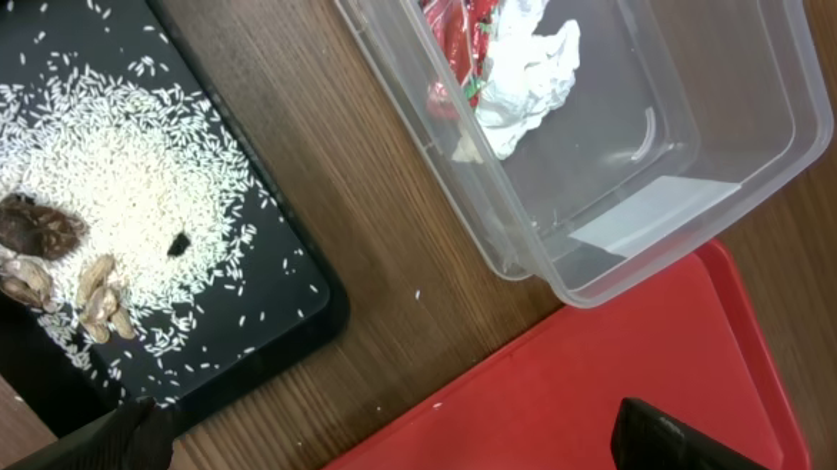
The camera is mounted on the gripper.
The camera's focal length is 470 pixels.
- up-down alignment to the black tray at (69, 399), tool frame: down by 13.8 cm
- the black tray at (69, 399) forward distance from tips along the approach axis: 15.3 cm
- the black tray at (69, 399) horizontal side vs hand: left
